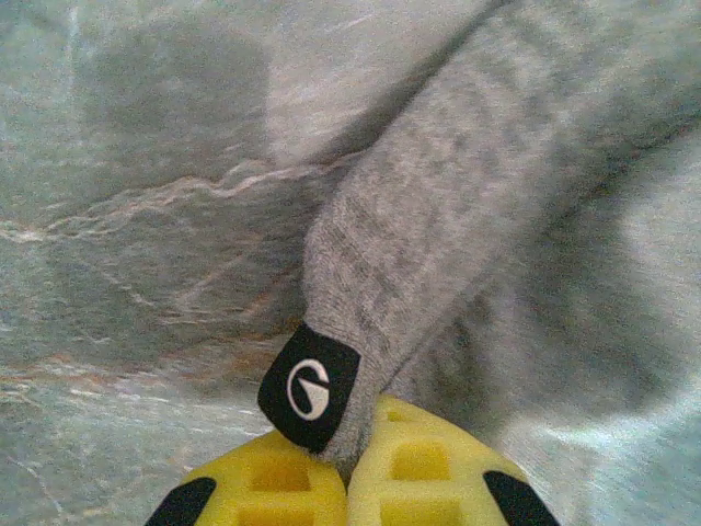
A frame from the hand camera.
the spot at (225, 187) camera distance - 3.3 in
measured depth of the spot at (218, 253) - 3.4 in
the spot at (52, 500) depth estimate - 3.7 in
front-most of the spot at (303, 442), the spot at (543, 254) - The spot at (303, 442)
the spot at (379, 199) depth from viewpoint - 3.4 in
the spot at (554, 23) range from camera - 3.7 in
